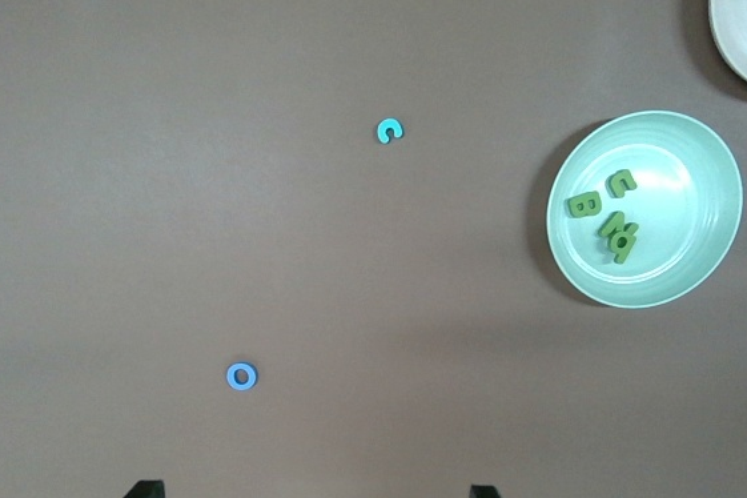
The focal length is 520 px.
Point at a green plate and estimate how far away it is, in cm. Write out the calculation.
Pixel: (658, 168)
Edges: (571, 282), (717, 136)
Span in pixels = √((717 - 571)² + (282 - 136)²) = 206 px
True span ≈ 19.7 cm
Depth = focal length × true span / span in pixels = 520 × 19.7 / 206 = 49.7 cm
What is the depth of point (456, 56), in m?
0.52
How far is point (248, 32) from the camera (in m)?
0.52
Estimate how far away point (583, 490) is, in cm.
61.6
